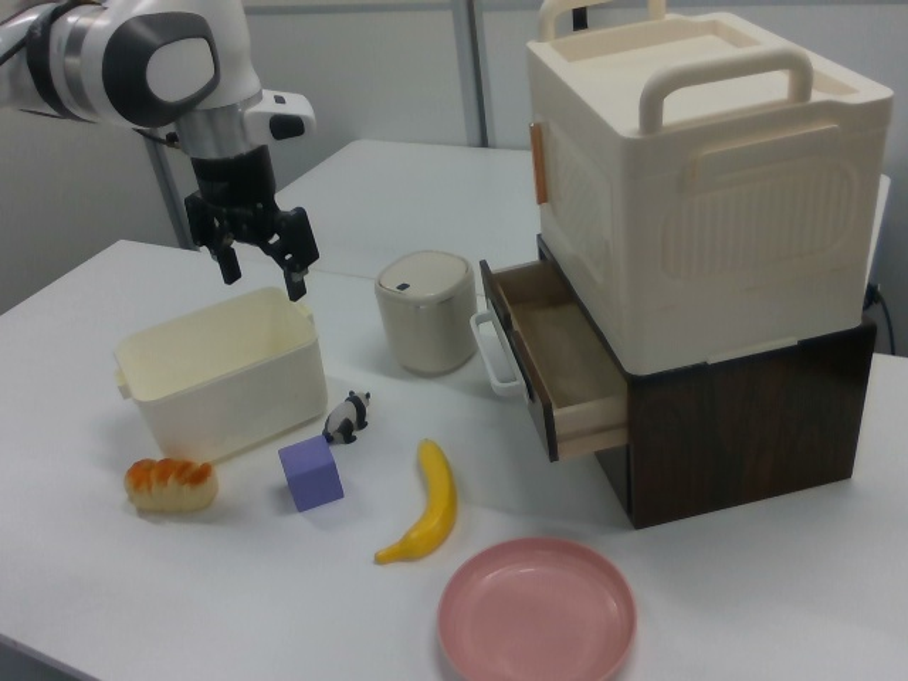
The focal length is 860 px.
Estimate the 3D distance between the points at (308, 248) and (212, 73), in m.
0.205
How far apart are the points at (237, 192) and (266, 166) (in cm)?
3.9
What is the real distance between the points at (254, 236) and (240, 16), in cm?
21.1
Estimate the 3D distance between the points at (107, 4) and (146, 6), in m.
0.034
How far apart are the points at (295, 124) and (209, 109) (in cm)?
8.1
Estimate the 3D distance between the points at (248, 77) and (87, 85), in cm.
15.4
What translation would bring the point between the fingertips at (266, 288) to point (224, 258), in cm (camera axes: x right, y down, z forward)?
-4.4, -3.2, -0.2
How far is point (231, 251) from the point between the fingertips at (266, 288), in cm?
5.6
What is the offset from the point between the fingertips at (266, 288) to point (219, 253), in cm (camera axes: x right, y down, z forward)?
-4.8, -3.7, -1.1
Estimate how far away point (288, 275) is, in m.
0.890
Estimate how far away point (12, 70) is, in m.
0.713
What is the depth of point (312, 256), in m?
0.879
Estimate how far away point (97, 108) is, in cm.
70.0
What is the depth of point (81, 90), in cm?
69.2
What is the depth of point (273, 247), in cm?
87.4
